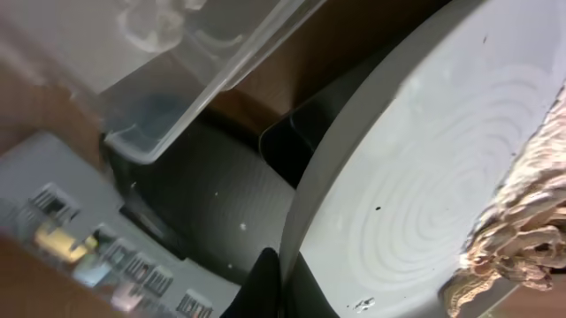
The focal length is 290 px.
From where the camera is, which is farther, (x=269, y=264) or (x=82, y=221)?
(x=82, y=221)

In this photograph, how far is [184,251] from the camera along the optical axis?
520 mm

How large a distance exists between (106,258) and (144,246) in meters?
0.058

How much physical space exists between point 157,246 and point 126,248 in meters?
0.051

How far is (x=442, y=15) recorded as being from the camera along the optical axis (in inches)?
3.18

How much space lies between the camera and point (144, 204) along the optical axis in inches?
18.91

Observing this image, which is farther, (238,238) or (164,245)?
(164,245)

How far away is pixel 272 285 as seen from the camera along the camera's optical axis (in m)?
0.069

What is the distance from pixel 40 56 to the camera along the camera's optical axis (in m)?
0.154

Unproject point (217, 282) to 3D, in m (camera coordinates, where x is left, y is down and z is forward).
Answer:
(0.121, 0.238, 0.547)

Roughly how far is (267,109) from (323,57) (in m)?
0.070

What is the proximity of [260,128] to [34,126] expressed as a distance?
1.463 ft

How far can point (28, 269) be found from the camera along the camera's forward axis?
855 mm

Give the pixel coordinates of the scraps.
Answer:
(531, 220)

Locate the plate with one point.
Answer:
(416, 203)

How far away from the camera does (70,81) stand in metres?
0.158

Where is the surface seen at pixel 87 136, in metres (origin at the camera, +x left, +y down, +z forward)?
(0.283, -0.032, 0.417)

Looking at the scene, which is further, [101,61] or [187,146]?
[187,146]

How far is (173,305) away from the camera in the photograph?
0.490 metres
